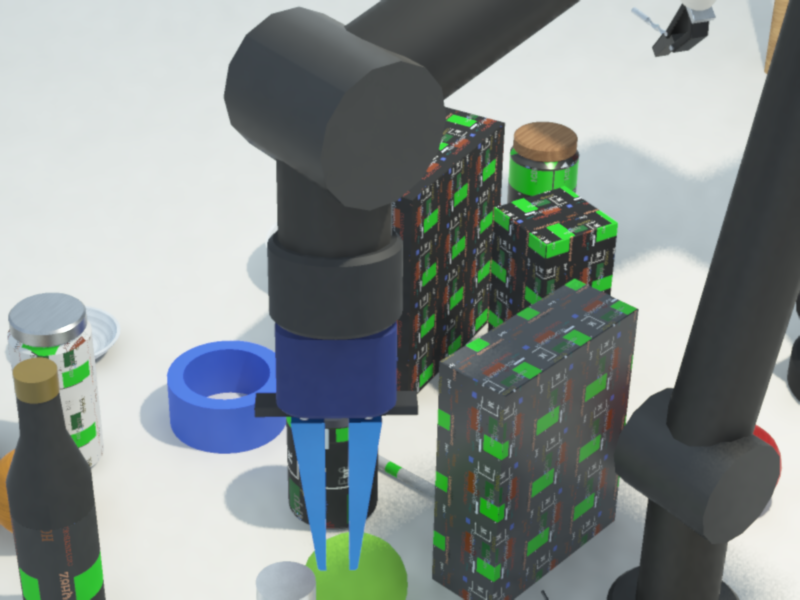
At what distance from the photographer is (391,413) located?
2.852ft

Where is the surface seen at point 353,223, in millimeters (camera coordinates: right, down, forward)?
(-23, -38, 807)

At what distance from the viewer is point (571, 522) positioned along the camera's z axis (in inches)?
49.74

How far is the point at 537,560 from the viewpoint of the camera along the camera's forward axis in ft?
4.084

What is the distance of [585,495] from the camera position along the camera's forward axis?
126.3 centimetres

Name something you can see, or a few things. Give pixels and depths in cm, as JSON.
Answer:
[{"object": "bottle", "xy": [51, 495], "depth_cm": 111.5}]

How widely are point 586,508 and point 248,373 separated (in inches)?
13.69

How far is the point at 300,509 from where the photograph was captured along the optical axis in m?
1.304

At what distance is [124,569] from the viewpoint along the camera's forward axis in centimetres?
126.4

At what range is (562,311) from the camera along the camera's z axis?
120.4 centimetres

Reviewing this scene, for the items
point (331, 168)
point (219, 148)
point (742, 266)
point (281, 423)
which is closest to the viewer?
point (331, 168)

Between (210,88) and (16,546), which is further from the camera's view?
(210,88)

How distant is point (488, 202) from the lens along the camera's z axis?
1483mm

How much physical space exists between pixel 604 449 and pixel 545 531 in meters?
0.080

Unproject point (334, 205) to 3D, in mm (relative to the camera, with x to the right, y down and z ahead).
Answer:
(-33, -47, 802)

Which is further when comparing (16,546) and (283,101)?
(16,546)

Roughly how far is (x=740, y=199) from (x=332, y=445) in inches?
15.60

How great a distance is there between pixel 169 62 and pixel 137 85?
0.253ft
